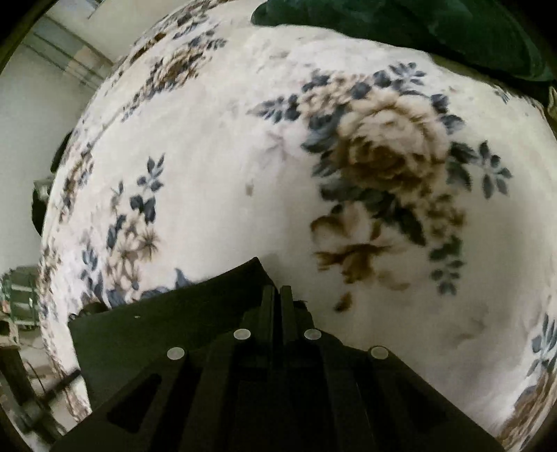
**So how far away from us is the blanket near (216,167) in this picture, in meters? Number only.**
0.195

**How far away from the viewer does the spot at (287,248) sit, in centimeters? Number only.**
16.0

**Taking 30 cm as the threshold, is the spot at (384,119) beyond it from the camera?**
no

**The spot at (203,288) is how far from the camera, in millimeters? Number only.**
164

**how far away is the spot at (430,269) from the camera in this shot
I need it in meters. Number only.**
0.121

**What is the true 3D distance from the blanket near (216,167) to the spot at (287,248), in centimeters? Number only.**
10.7

